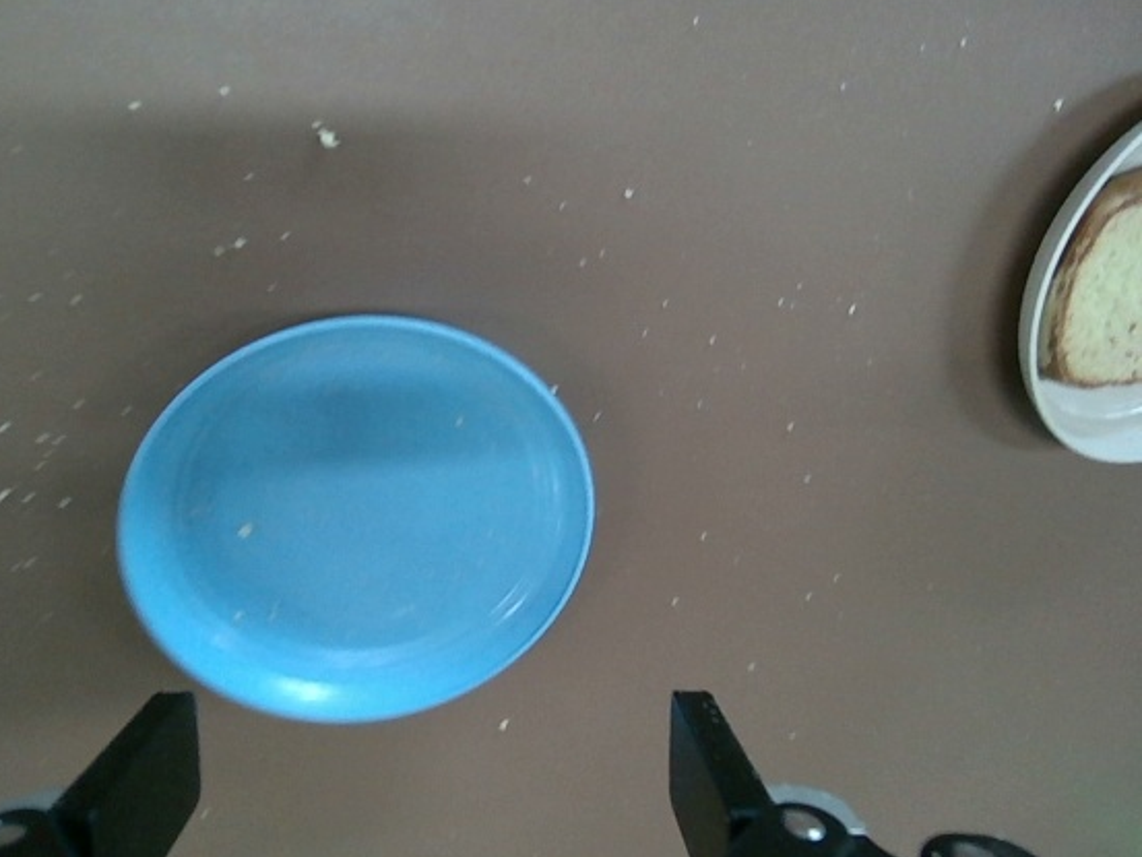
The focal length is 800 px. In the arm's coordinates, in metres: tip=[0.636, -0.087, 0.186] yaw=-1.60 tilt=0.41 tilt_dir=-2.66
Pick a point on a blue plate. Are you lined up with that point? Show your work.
Blue plate: at (358, 517)
Going straight down, the gripper lands at: (368, 374)
Offset right in the picture ≈ -0.010 m
Offset up in the picture ≈ -0.068 m
Picture right, in the arm's axes = (cos(yaw), sin(yaw)) = (cos(-1.60), sin(-1.60)) = (-0.029, -1.000)
Picture up, in the arm's axes = (-sin(yaw), cos(yaw)) = (1.000, -0.029)
Move = offset right * picture right + offset up * picture up = -0.010 * (-0.029, -1.000) + (-0.068) * (1.000, -0.029) = (-0.068, 0.012) m
Goal = tip + move = (0.636, -0.087) + (-0.068, 0.012) = (0.568, -0.075) m
Length of the move = sqrt((-0.068)^2 + 0.012^2) = 0.069 m
Lined up (within 0.02 m)? 0.069 >= 0.02, so no
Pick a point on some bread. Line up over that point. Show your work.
Bread: at (1101, 294)
Going straight down, the gripper lands at: (368, 374)
Offset right in the picture ≈ 0.365 m
Offset up in the picture ≈ 0.001 m
Picture right, in the arm's axes = (cos(yaw), sin(yaw)) = (cos(-1.60), sin(-1.60)) = (-0.029, -1.000)
Picture up, in the arm's axes = (-sin(yaw), cos(yaw)) = (1.000, -0.029)
Move = offset right * picture right + offset up * picture up = 0.365 * (-0.029, -1.000) + 0.001 * (1.000, -0.029) = (-0.010, -0.365) m
Goal = tip + move = (0.636, -0.087) + (-0.010, -0.365) = (0.626, -0.452) m
Length of the move = sqrt((-0.010)^2 + (-0.365)^2) = 0.365 m
Lined up before the move (within 0.02 m)? 0.365 >= 0.02, so no
